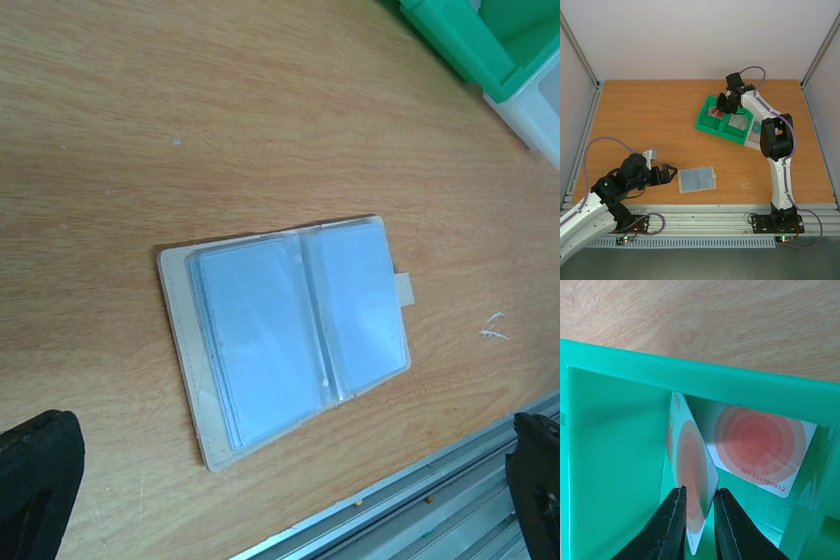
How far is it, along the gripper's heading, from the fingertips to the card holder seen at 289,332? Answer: roughly 132 mm
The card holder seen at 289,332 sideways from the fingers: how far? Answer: left: 4 mm
